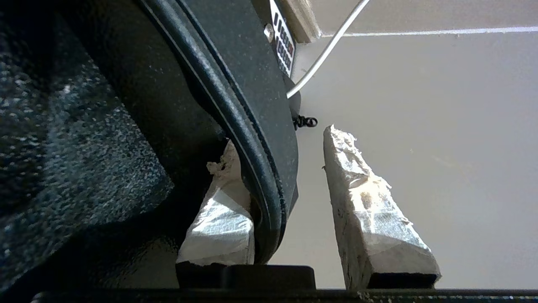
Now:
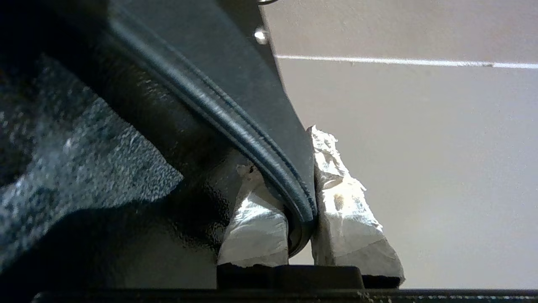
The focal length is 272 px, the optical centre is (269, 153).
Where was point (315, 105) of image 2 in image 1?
[518, 59]
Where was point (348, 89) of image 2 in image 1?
out of view
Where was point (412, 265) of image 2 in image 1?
out of view
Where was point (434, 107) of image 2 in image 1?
out of view
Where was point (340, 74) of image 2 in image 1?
out of view
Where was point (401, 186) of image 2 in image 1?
out of view
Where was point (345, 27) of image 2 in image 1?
out of view
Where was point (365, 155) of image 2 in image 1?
out of view
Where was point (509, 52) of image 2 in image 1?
out of view
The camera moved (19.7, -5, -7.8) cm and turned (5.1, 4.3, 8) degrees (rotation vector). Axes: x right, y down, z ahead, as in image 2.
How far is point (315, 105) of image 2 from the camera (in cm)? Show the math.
Match in image 1: (518, 59)
Lens distortion: small
With the camera's turn undone = (518, 59) rotated by (-5.1, -4.3, -8) degrees = (464, 61)
Disparity in x = 464 - 315 = 149 px
Pixels from centre = 464 - 269 = 195 px
Depth = (focal length × move right - pixels from centre × move ahead) / disparity = (272 × 19.7 - 195 × (-7.8)) / 149 = (5358.4 - (-1521)) / 149 = 6879.4 / 149 = 46.2 cm
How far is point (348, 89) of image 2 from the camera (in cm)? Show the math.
Match in image 1: out of view, so can't triangulate
Depth ≈ 44.1 cm
